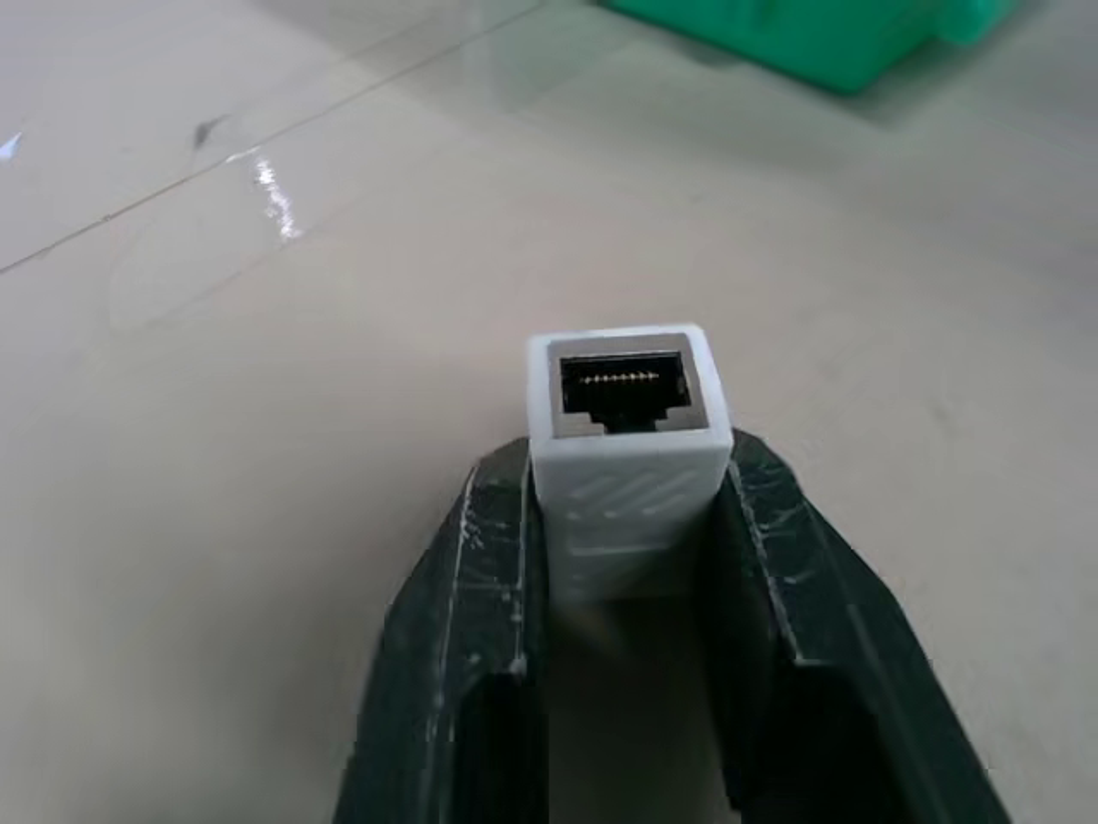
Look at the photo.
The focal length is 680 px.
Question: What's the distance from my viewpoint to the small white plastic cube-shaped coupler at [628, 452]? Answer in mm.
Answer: 69 mm, roughly.

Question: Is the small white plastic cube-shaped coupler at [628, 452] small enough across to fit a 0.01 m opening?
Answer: no

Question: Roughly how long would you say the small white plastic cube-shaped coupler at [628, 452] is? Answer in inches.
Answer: Roughly 1.3 in at its longest.

